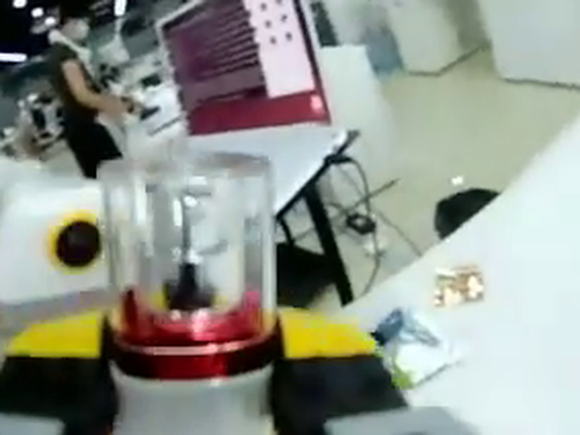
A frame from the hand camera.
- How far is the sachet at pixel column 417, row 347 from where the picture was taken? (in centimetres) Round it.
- 45 cm, roughly.
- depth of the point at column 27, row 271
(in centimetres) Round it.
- That's 15 cm.
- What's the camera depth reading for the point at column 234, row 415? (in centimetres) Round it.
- I'd estimate 10 cm.
